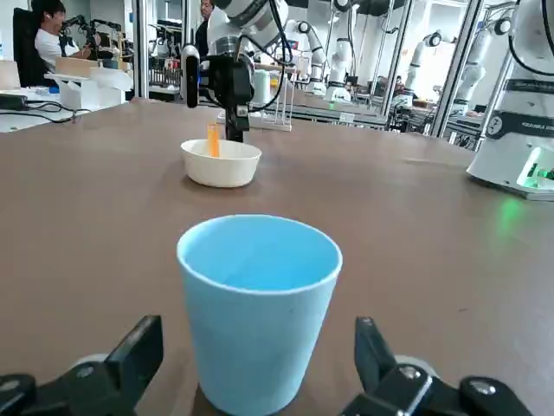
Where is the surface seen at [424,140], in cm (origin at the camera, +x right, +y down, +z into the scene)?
(53.8, -26.5, 123.3)

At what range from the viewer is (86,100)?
970mm

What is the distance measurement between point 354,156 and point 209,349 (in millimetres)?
717

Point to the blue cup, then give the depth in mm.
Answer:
[260,321], 134 mm

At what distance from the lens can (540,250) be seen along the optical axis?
1.367 feet

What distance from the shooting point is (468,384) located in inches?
3.60

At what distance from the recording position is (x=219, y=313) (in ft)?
0.44

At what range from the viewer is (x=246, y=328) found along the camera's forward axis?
135mm

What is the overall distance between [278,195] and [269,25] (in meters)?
0.33

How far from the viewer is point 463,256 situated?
376mm

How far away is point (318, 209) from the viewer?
0.45 metres

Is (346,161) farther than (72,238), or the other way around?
(346,161)

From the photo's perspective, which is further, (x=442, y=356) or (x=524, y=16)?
(x=524, y=16)

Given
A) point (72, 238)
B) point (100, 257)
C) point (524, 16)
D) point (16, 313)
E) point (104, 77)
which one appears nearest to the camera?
point (16, 313)

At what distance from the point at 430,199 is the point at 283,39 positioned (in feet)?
1.29

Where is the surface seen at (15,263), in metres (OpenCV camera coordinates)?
(-0.207, 0.039, 0.262)

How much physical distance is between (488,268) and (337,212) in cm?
18.4

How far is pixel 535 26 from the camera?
58.6 centimetres
